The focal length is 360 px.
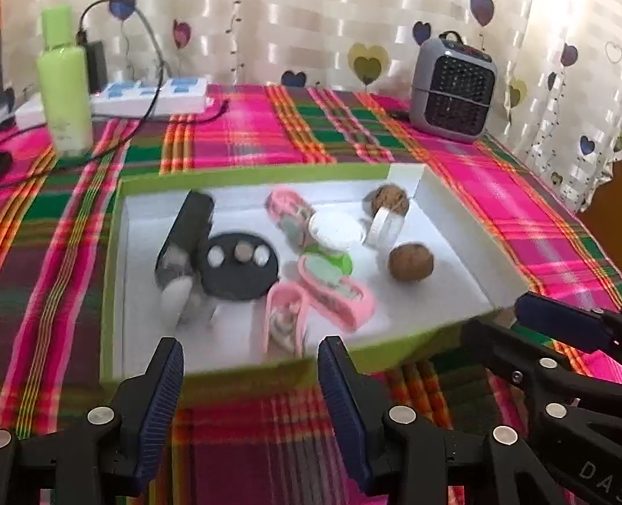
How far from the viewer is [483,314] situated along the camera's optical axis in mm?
177

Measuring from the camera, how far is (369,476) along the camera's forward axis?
66mm

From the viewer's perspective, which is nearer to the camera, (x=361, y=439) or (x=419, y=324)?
(x=361, y=439)

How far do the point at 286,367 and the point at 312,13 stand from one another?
1.720 ft

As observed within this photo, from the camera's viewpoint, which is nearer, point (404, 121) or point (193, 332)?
point (193, 332)

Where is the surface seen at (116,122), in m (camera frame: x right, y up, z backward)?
(-0.217, 0.152, -0.346)

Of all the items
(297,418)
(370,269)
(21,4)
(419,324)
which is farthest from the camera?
(21,4)

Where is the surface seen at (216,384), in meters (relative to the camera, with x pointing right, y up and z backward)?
(-0.037, -0.053, -0.134)

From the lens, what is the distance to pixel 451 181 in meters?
0.357

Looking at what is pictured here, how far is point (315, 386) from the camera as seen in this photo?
0.168 m

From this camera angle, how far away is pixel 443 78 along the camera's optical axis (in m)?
0.391

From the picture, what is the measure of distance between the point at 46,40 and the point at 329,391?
0.342m

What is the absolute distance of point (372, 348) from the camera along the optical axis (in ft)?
0.498

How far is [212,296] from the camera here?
18.6cm

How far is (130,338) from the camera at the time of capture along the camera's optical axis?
164 millimetres

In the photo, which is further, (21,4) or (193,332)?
(21,4)

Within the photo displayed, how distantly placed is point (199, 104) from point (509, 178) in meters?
0.395

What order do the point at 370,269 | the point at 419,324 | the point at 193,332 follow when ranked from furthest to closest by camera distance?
the point at 370,269 > the point at 419,324 > the point at 193,332

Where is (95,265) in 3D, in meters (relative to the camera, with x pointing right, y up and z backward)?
(-0.134, -0.008, -0.195)

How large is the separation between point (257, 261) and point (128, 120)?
280 mm

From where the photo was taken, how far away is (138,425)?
67mm

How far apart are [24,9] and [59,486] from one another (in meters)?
0.614

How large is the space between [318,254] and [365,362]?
3.02 inches
